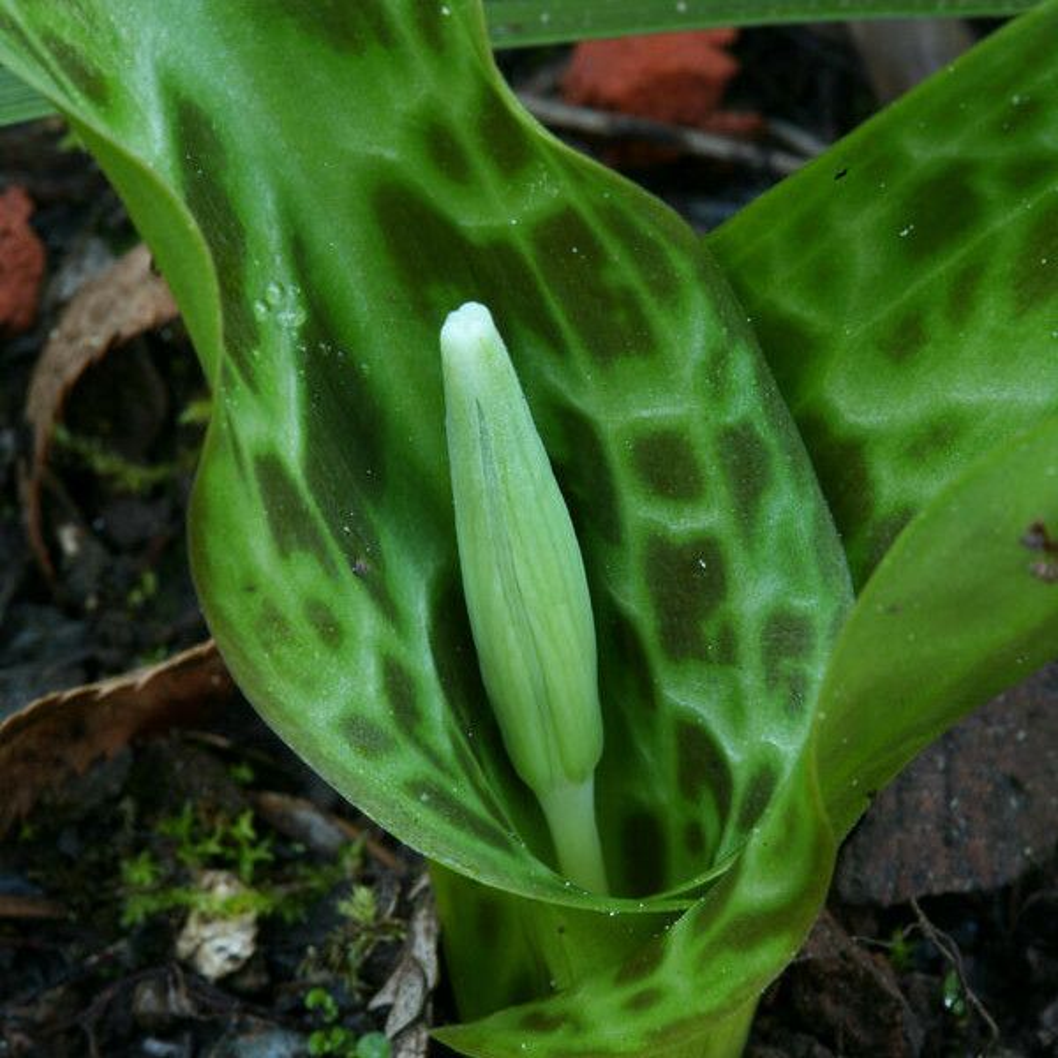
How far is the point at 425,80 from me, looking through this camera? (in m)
0.163 m
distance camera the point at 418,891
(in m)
0.195 m
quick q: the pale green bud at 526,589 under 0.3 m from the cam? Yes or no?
yes
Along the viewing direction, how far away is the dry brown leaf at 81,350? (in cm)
22.8 cm
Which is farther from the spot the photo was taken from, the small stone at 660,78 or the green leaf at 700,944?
the small stone
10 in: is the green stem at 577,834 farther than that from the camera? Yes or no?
no
